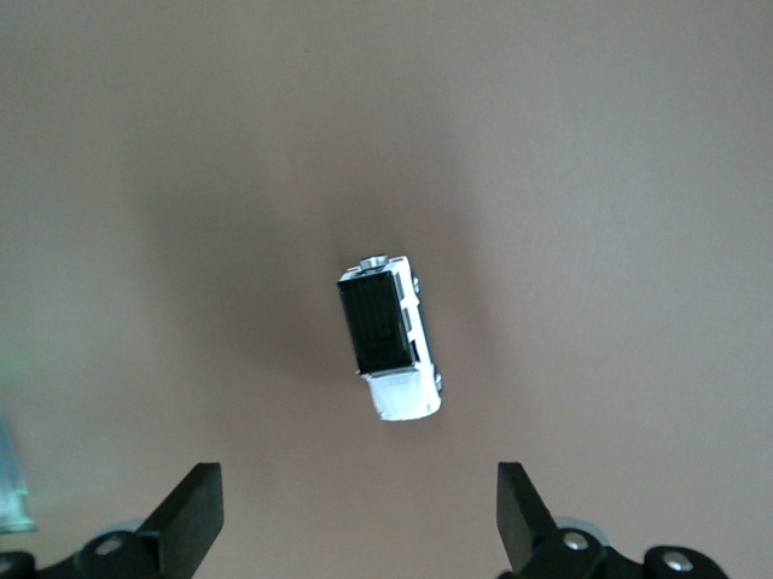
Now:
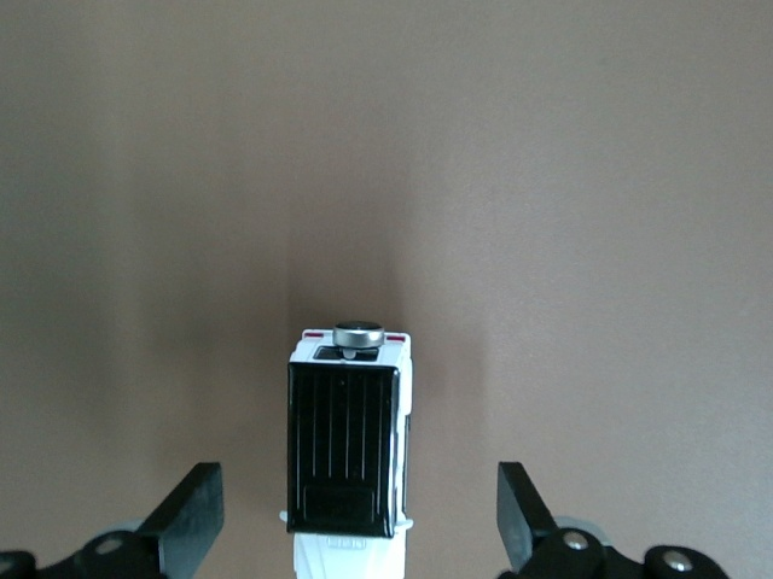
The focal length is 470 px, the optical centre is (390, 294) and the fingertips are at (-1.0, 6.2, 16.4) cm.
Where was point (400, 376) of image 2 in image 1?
[399, 276]
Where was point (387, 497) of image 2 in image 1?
[406, 344]
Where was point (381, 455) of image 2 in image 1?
[396, 320]
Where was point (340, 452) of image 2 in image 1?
[374, 324]
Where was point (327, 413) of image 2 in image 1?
[362, 304]
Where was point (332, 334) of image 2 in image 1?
[360, 266]
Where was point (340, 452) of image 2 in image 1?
[374, 324]
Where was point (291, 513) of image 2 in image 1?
[359, 363]
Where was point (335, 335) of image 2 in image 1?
[361, 265]
